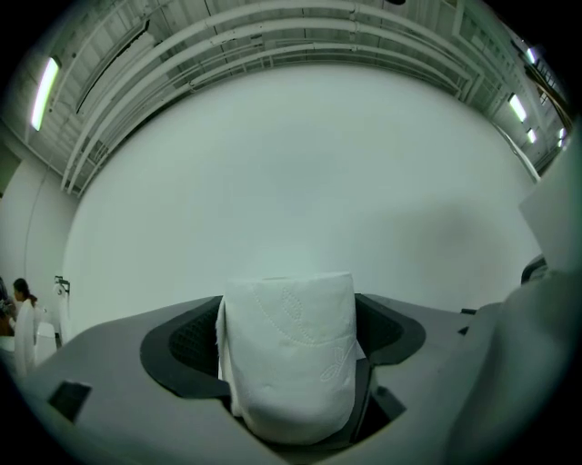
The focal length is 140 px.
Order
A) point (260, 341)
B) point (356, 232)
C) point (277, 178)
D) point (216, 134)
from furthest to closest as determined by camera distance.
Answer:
1. point (216, 134)
2. point (277, 178)
3. point (356, 232)
4. point (260, 341)

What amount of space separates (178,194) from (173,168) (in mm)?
131

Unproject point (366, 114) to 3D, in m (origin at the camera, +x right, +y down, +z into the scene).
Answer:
(0.197, -0.303, 0.268)

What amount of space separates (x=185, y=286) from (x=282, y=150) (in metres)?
0.296

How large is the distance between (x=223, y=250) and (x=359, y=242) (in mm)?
194

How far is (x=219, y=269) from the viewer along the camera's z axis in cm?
18.3

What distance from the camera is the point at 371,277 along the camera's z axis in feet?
0.514

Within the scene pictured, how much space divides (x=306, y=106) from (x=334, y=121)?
0.354 ft

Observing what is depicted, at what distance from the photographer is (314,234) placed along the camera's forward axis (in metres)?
0.183

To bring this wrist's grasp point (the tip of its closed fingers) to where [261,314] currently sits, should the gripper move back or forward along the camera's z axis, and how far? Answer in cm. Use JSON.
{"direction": "back", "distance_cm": 3.7}

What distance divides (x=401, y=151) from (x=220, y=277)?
0.407 meters

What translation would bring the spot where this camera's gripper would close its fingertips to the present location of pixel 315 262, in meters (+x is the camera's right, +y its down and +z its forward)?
(0.022, -0.012, 0.061)

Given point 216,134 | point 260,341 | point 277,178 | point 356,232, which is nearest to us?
point 260,341

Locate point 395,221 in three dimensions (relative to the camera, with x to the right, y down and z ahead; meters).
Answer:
(0.153, -0.014, 0.175)

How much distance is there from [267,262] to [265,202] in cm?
9.4

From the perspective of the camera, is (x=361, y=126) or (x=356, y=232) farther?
(x=361, y=126)

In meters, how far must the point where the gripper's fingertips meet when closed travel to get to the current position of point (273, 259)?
0.077

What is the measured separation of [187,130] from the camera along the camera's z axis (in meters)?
0.362

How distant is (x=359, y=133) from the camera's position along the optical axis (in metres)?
0.243

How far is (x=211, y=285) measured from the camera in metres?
0.175

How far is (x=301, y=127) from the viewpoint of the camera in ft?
0.873

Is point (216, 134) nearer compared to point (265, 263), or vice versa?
point (265, 263)

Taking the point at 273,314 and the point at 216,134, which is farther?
the point at 216,134

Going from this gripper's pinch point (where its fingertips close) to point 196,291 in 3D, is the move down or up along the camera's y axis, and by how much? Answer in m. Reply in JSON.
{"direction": "down", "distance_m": 0.039}

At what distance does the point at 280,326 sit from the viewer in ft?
0.237

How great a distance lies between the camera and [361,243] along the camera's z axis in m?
0.171

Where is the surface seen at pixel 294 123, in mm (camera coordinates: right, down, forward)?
(7, -255, 276)
